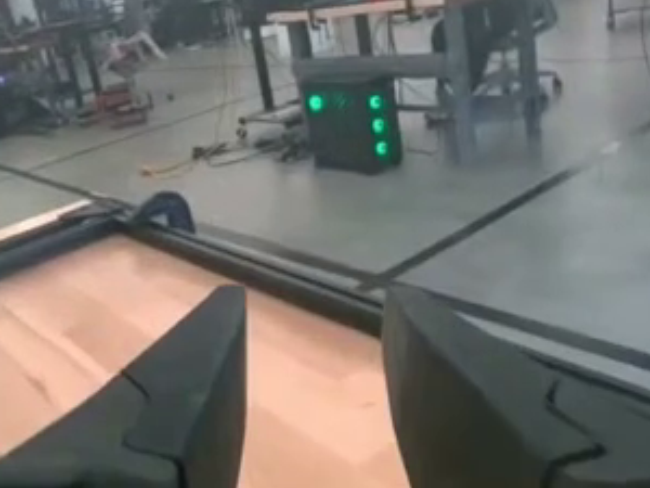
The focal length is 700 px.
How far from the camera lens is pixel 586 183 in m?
3.292

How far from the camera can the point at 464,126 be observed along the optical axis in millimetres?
3809

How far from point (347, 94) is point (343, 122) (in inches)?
6.62

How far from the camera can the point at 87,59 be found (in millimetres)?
5368

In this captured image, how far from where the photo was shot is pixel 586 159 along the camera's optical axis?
358.8 centimetres

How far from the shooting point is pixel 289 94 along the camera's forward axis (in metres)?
5.281

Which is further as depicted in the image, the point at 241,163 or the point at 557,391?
the point at 241,163

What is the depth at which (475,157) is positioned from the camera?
3.893 metres

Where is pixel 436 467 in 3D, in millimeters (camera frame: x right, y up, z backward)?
(13, -26, -84)

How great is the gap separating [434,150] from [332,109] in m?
0.638

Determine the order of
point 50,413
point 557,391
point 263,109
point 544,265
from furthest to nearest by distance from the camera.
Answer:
point 263,109
point 544,265
point 50,413
point 557,391

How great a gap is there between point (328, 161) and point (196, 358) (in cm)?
408.3

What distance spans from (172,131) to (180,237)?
15.267 ft

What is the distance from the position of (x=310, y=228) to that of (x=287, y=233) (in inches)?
4.45

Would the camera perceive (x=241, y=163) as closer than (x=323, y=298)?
No

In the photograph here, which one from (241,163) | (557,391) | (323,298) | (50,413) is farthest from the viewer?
(241,163)

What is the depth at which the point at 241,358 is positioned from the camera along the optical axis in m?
0.086

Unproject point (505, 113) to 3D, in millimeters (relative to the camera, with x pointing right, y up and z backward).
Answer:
(1066, 782, -4317)

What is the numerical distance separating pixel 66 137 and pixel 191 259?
499.0 cm

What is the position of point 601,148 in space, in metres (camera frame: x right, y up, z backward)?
(1.364, 0.481, -3.661)

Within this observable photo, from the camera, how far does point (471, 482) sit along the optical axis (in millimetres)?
75

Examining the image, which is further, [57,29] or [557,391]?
[57,29]

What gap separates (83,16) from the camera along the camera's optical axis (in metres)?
5.294
